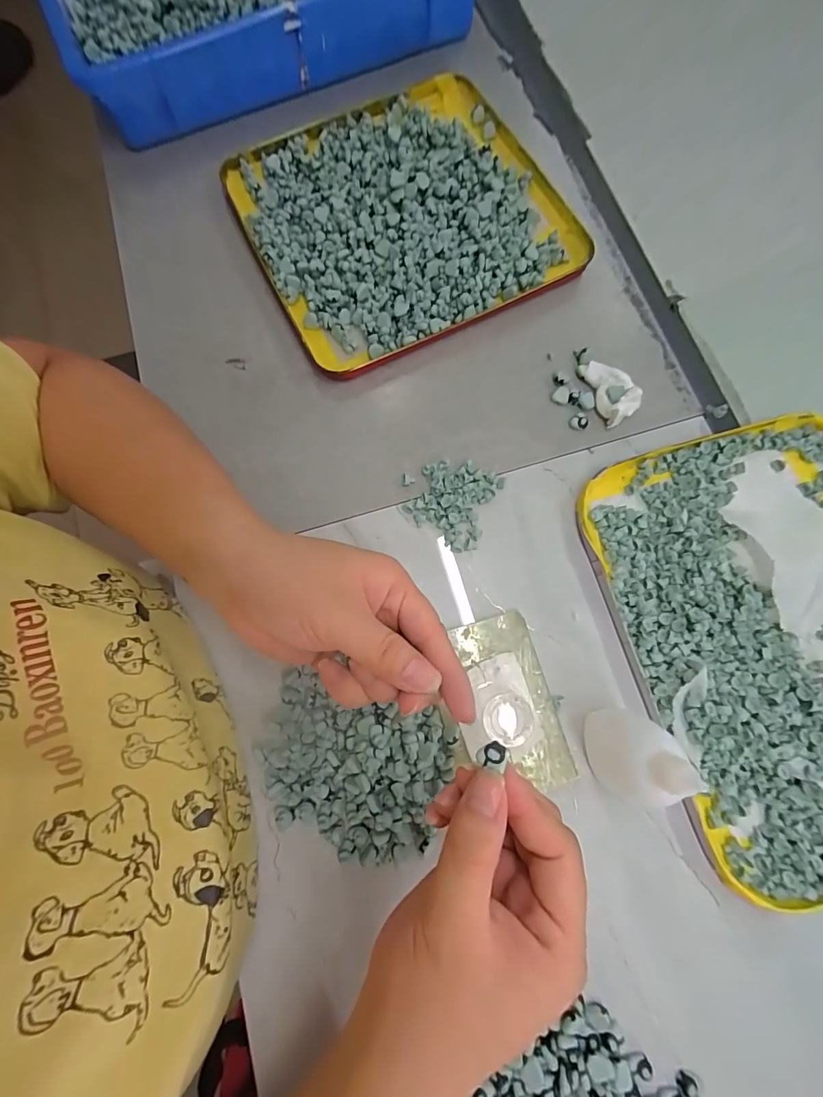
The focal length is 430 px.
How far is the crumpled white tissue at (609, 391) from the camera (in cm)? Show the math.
Endpoints: (592, 360), (628, 418)
True span: about 4.9 cm
Span in the image = sqrt((628 - 592)^2 + (418 - 360)^2) = 68 px
Depth = focal length * true span / span in the image = 430 * 4.9 / 68 = 31.0 cm
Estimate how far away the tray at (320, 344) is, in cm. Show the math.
Endpoints: (267, 282), (535, 162)
True span: about 24.4 cm
Span in the image = sqrt((535 - 267)^2 + (282 - 162)^2) = 294 px
Depth = focal length * true span / span in the image = 430 * 24.4 / 294 = 35.7 cm
